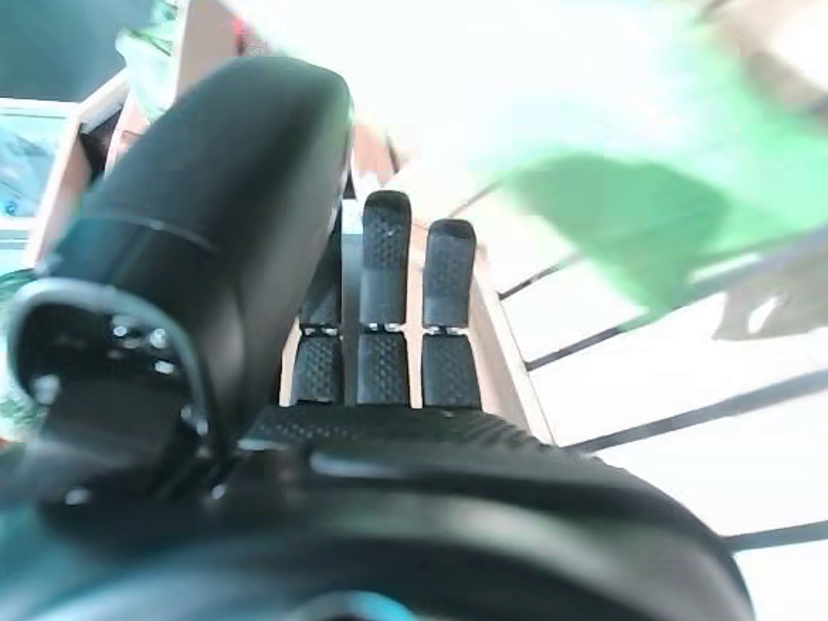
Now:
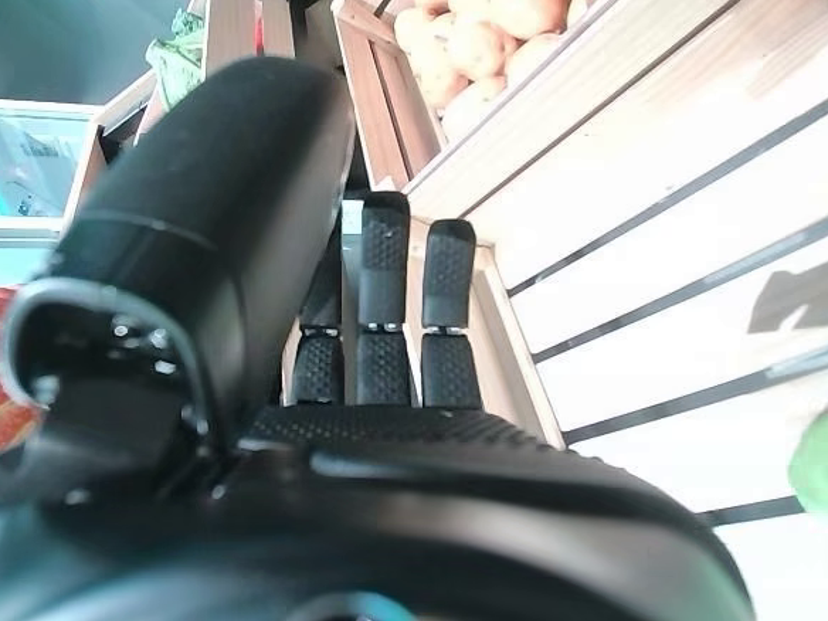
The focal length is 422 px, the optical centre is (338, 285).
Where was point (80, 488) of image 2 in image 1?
on the gripper
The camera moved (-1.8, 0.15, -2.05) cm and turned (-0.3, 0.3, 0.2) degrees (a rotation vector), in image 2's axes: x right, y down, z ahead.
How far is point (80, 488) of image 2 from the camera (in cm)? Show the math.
Same point in image 1: it moves with the camera, so can't triangulate
Estimated depth ≈ 5.0 cm
